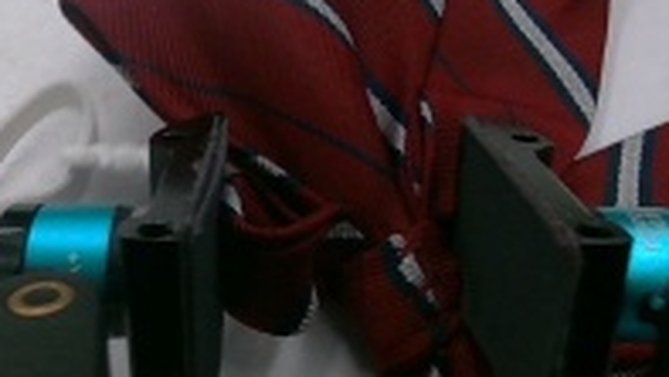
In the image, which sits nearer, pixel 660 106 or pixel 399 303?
pixel 399 303

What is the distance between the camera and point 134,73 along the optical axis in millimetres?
100

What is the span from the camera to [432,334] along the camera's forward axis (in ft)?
0.31

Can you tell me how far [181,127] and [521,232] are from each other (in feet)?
0.15

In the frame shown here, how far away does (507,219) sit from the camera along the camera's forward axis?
8.2 centimetres

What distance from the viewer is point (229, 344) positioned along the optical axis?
3.84 inches

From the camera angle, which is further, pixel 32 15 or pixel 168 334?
pixel 32 15

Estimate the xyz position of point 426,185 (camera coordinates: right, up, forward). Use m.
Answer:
(0.013, 0.001, 0.105)

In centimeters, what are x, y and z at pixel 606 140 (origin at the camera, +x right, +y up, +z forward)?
(4.4, 0.8, 12.4)

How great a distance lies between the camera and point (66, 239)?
0.242ft

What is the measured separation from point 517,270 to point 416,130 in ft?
0.11

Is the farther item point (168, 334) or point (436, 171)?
point (436, 171)

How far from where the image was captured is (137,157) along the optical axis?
0.395ft

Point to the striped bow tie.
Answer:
[436, 76]

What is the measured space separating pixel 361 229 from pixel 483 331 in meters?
0.02

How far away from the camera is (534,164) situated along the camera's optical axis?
0.08m

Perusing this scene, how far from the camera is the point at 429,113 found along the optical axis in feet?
0.37

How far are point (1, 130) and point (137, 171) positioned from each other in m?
0.02
